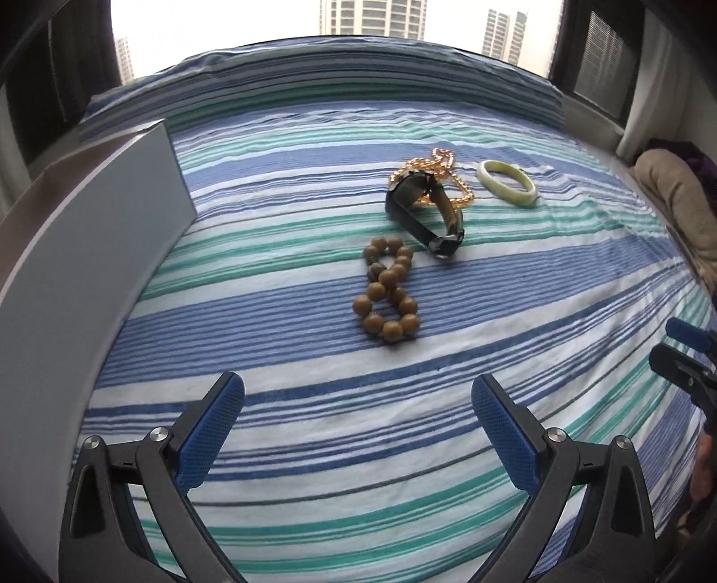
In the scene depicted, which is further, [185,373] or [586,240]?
[586,240]

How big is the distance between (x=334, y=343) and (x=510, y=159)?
361 mm

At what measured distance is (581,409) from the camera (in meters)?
0.128

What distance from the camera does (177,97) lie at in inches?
13.06

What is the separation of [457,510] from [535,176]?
38.9 centimetres

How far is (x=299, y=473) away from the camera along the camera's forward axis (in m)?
0.114

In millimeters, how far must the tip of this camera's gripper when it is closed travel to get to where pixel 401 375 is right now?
31

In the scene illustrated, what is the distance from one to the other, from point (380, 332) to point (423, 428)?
59 mm

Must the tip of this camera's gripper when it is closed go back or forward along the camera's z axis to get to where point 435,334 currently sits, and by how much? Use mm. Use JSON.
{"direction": "forward", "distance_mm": 30}

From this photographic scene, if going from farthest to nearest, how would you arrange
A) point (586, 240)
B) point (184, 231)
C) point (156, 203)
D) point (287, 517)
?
point (586, 240) > point (184, 231) > point (156, 203) > point (287, 517)

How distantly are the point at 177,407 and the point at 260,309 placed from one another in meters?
0.081

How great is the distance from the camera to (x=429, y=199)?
235mm

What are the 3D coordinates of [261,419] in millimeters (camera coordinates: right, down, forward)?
(-49, 64, 128)

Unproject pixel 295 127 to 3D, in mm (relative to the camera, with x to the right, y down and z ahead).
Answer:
(-87, -241, 335)

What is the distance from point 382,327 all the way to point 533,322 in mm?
111

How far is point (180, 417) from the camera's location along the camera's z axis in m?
0.073

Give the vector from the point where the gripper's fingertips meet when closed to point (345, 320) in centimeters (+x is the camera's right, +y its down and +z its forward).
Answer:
(-0.6, -2.1, 3.4)

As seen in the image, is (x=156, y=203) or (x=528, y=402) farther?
(x=156, y=203)

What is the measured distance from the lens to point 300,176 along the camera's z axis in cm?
25.4

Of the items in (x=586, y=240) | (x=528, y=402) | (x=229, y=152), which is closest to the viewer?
(x=528, y=402)

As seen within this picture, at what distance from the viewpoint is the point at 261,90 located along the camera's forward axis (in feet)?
1.243

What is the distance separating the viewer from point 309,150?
290mm

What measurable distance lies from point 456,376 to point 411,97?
53.8 cm

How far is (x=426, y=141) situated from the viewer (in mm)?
320

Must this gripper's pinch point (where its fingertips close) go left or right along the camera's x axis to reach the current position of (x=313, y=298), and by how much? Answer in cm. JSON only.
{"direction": "left", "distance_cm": 2.7}

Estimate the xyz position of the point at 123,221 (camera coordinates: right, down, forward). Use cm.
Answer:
(-16.0, -5.2, 13.5)
